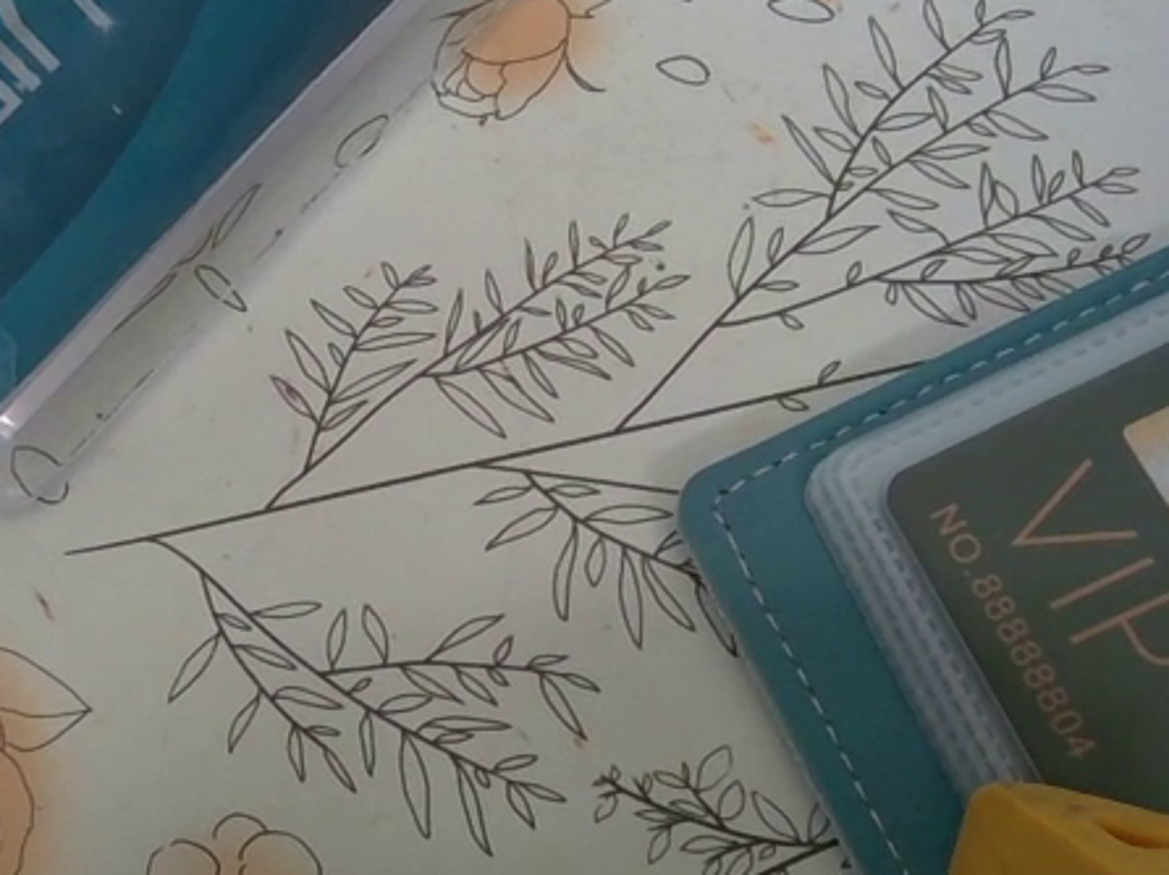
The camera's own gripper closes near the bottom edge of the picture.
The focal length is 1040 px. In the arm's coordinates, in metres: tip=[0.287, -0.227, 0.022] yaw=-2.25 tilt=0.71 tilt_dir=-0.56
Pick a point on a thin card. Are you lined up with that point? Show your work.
Thin card: pixel (1099, 535)
Spot straight below the gripper: (468, 828)
Error right in the image ≈ 0.060 m
Error up in the image ≈ 0.027 m
Image right, in the arm's axes = (cos(yaw), sin(yaw)) = (cos(-2.25), sin(-2.25)) = (-0.628, -0.778)
Image up, in the arm's axes = (-sin(yaw), cos(yaw)) = (0.778, -0.628)
Move = error right × image right + error up × image up = 0.060 × (-0.628, -0.778) + 0.027 × (0.778, -0.628) = (-0.017, -0.064) m
Target = tip + move = (0.287, -0.227) + (-0.017, -0.064) = (0.270, -0.291) m
Distance to move = √((-0.017)² + (-0.064)²) = 0.066 m
Lined up (within 0.02 m)? 0.066 ≥ 0.02, so no
